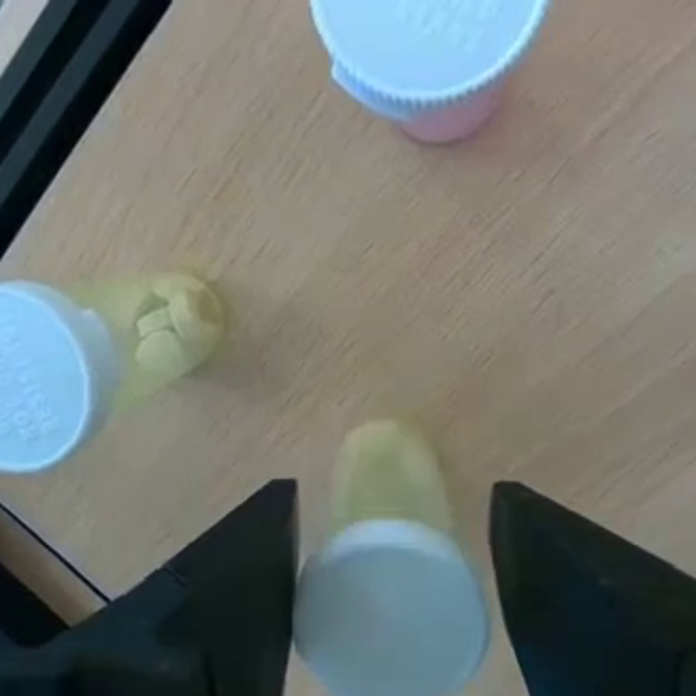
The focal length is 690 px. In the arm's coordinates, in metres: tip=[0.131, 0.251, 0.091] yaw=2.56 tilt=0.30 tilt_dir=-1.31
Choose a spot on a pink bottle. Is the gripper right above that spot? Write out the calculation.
Pink bottle: at (422, 56)
Going straight down, the gripper lands at: (397, 510)
Gap right in the picture ≈ 0.006 m
Gap up in the picture ≈ 0.060 m
Picture right, in the arm's axes = (cos(yaw), sin(yaw)) = (cos(2.56), sin(2.56)) = (-0.836, 0.549)
Picture up, in the arm's axes = (-sin(yaw), cos(yaw)) = (-0.549, -0.836)
Move = gap right × picture right + gap up × picture up = 0.006 × (-0.836, 0.549) + 0.060 × (-0.549, -0.836) = (-0.038, -0.047) m
Target = tip + move = (0.131, 0.251) + (-0.038, -0.047) = (0.093, 0.204) m
Length of the move = √((-0.038)² + (-0.047)²) = 0.060 m
Lined up (within 0.02 m)? 0.060 ≥ 0.02, so no
